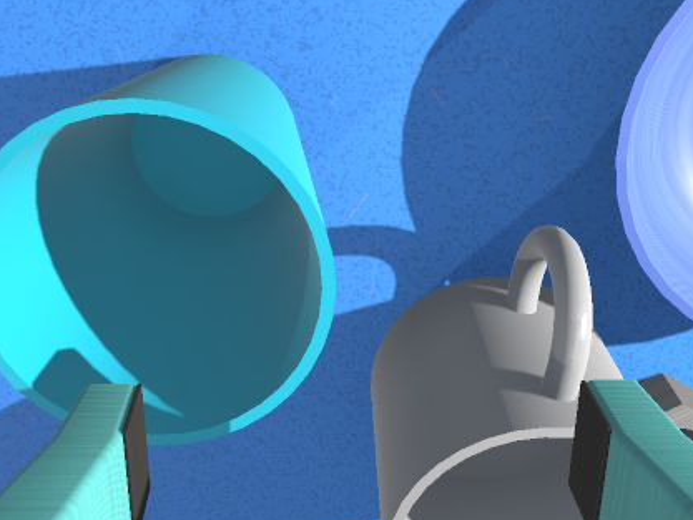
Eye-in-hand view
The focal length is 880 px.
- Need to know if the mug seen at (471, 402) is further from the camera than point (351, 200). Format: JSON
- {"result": false}
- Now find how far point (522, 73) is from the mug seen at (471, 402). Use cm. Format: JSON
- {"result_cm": 10.8}
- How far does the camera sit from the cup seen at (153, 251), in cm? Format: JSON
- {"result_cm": 27.0}
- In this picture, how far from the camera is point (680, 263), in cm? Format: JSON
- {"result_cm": 28.5}
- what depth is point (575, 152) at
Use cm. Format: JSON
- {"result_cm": 29.6}
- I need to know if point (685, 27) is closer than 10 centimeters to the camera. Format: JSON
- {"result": false}
